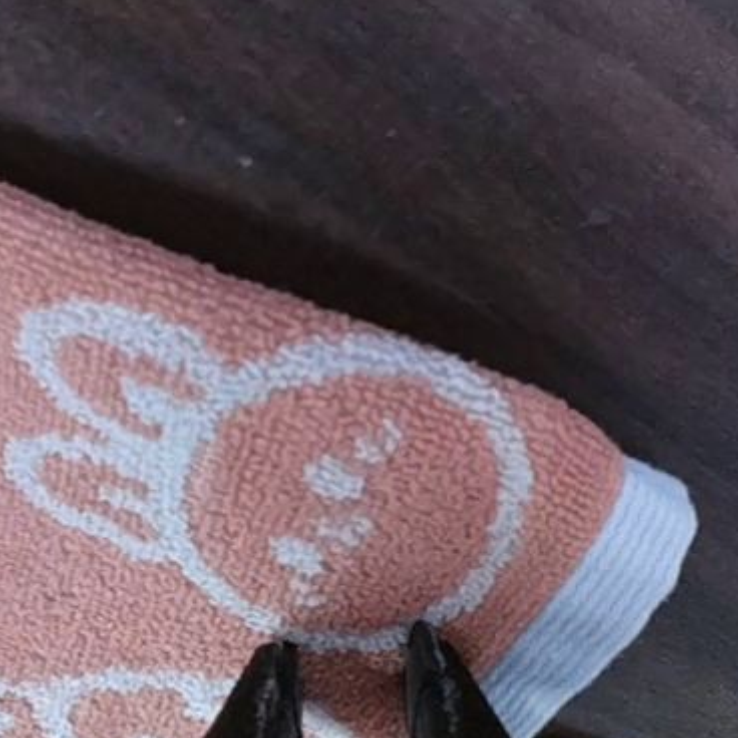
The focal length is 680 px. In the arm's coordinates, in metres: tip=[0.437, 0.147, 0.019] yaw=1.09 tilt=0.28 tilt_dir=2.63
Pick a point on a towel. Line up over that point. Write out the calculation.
Towel: at (29, 468)
Going straight down, the gripper lands at: (355, 673)
Offset right in the picture ~ -0.044 m
Offset up in the picture ~ 0.035 m
Picture right, in the arm's axes = (cos(yaw), sin(yaw)) = (cos(1.09), sin(1.09)) = (0.462, 0.887)
Picture up, in the arm's axes = (-sin(yaw), cos(yaw)) = (-0.887, 0.462)
Move = offset right * picture right + offset up * picture up = -0.044 * (0.462, 0.887) + 0.035 * (-0.887, 0.462) = (-0.051, -0.023) m
New position = tip + move = (0.437, 0.147) + (-0.051, -0.023) = (0.386, 0.124) m
Distance to move = sqrt((-0.051)**2 + (-0.023)**2) = 0.056 m
Lined up before the move (within 0.02 m)? 0.056 >= 0.02, so no
